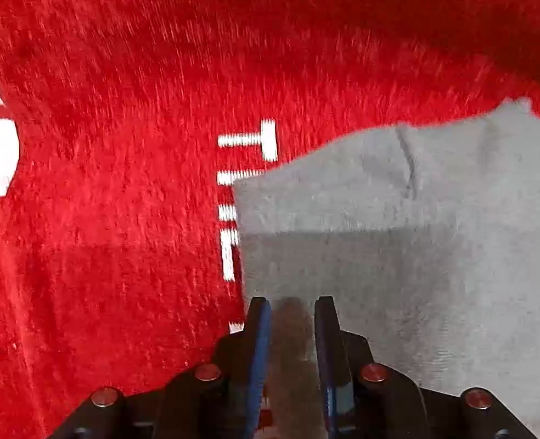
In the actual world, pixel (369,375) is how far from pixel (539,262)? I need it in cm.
approx. 14.4 cm

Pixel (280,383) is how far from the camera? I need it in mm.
approx. 132 mm

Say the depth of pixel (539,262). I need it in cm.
approx. 14.3 cm

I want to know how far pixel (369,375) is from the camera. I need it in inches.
approx. 2.9 in

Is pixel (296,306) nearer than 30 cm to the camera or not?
yes

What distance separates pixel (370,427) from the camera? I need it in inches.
approx. 2.5 in

